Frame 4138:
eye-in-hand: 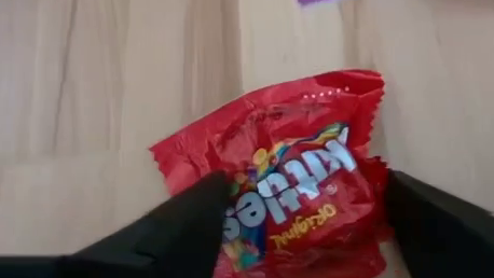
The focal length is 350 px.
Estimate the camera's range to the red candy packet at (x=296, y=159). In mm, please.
The camera sees the red candy packet at (x=296, y=159) at a depth of 94mm.

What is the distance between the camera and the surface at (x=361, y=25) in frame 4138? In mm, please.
The camera is separated from the surface at (x=361, y=25) in frame 4138 by 103mm.

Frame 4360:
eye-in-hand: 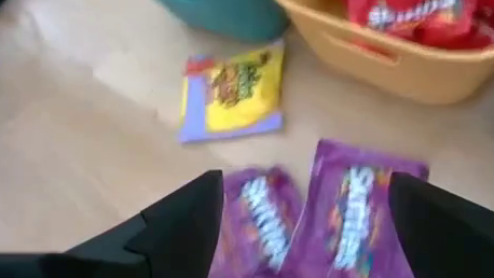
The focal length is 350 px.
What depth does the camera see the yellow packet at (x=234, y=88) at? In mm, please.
The camera sees the yellow packet at (x=234, y=88) at a depth of 259mm.

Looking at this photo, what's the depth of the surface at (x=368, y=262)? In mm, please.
Looking through the camera, the surface at (x=368, y=262) is about 188mm away.

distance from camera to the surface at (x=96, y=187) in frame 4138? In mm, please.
From the lens, the surface at (x=96, y=187) in frame 4138 is about 107mm away.

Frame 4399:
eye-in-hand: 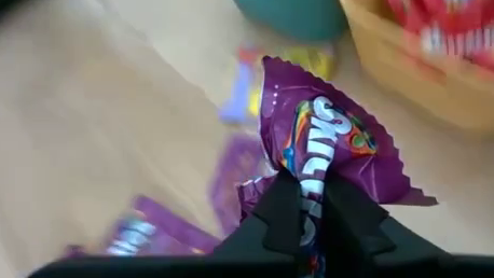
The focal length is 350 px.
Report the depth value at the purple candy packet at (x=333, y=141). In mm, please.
Relative to the camera, the purple candy packet at (x=333, y=141) sits at a depth of 98mm.

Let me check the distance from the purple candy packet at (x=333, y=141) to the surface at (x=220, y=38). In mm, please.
The Euclidean distance from the purple candy packet at (x=333, y=141) to the surface at (x=220, y=38) measures 258mm.

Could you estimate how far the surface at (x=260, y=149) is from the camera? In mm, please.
The scene depth at the surface at (x=260, y=149) is 263mm.

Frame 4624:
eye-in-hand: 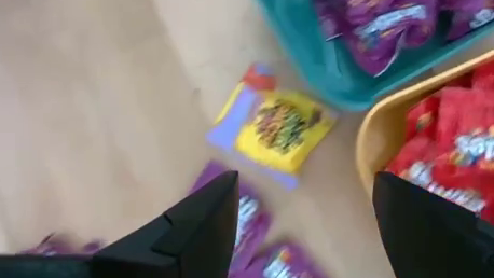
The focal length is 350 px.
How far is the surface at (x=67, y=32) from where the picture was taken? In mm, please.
From the lens, the surface at (x=67, y=32) is about 306mm away.

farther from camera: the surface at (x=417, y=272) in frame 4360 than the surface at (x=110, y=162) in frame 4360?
Nope.

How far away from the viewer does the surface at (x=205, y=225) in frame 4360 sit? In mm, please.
The surface at (x=205, y=225) in frame 4360 sits 88mm from the camera.

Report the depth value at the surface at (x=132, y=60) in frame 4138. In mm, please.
The surface at (x=132, y=60) in frame 4138 lies at roughly 115mm from the camera.

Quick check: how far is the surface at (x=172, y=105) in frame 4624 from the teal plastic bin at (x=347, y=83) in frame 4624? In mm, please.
The distance from the surface at (x=172, y=105) in frame 4624 to the teal plastic bin at (x=347, y=83) in frame 4624 is 145mm.

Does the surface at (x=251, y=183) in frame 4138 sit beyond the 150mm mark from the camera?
Nope.

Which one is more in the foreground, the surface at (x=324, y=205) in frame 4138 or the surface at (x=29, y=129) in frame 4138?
Of the surface at (x=324, y=205) in frame 4138 and the surface at (x=29, y=129) in frame 4138, the lower depth value goes to the surface at (x=324, y=205) in frame 4138.

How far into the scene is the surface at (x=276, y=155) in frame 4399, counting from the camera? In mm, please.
The surface at (x=276, y=155) in frame 4399 lies at roughly 102mm from the camera.

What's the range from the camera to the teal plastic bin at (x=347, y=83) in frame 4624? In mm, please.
The distance between the lens and the teal plastic bin at (x=347, y=83) in frame 4624 is 277mm.

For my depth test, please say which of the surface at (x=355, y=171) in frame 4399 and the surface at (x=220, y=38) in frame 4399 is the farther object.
Of the surface at (x=355, y=171) in frame 4399 and the surface at (x=220, y=38) in frame 4399, the one sitting further away is the surface at (x=220, y=38) in frame 4399.

